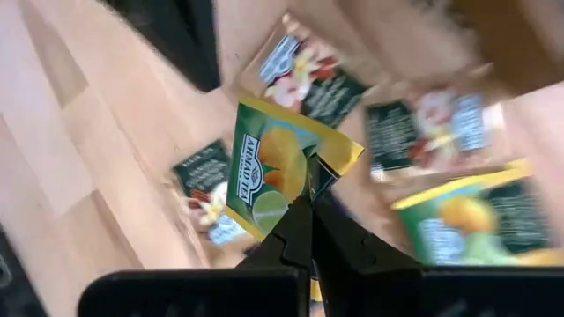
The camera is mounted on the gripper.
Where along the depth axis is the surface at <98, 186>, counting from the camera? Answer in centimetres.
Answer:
I'd say 21.8 centimetres.
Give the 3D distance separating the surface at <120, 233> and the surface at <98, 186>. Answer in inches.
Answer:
I'd say 1.6 inches.
